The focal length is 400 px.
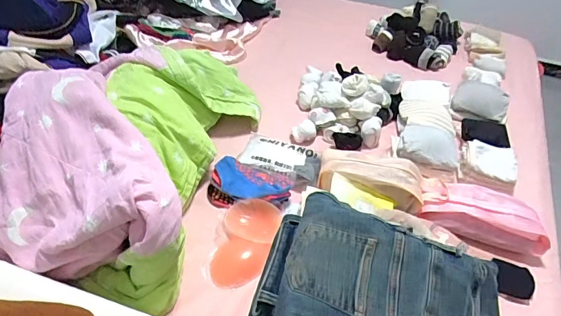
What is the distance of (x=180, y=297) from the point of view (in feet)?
2.406

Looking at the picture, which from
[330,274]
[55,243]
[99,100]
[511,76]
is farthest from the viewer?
[511,76]

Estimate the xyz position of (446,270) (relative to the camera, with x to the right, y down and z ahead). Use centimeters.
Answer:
(22.3, 15.2, 53.5)

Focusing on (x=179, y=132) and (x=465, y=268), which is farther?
(x=179, y=132)

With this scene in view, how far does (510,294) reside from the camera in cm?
72.4

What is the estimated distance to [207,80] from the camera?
0.993 metres

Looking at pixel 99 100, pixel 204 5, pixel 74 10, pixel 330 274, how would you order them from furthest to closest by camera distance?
pixel 204 5
pixel 74 10
pixel 99 100
pixel 330 274

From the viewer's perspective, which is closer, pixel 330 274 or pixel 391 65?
pixel 330 274

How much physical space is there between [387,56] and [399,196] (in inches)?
26.05

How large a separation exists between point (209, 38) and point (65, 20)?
0.472m

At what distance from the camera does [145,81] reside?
90.7cm

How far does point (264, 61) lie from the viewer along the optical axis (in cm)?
152.4

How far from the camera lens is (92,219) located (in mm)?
598

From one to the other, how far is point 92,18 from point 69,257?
0.913 m

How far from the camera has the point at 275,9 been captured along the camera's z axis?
1.603 metres

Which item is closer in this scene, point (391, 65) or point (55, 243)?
point (55, 243)

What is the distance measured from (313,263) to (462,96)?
0.780m

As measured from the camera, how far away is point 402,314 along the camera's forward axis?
19.85 inches

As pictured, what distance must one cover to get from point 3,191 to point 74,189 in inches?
5.72

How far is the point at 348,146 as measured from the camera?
39.29 inches

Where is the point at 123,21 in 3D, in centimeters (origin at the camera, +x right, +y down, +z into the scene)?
(-54.4, -47.2, 137.1)

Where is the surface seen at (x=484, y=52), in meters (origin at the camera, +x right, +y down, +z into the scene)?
(0.642, -0.331, 1.251)

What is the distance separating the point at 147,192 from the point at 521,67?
1.230 metres
